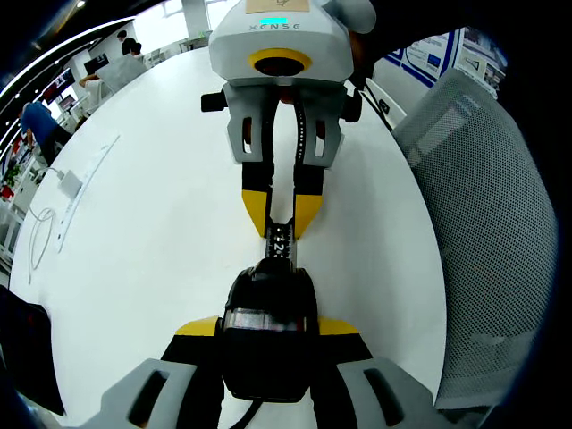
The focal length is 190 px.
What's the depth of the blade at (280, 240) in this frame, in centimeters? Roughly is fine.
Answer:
Roughly 17 centimeters from the viewpoint.
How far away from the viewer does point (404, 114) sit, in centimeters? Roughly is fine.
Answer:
The depth is 36 centimeters.
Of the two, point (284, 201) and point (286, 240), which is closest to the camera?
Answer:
Point (286, 240), I think.
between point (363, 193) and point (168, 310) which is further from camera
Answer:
Probably point (363, 193).
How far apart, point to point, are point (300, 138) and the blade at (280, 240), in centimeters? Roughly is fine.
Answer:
Straight line: 9 centimeters.
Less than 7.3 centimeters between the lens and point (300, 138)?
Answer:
No.
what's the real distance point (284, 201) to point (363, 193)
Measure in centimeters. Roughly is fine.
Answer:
About 9 centimeters apart.
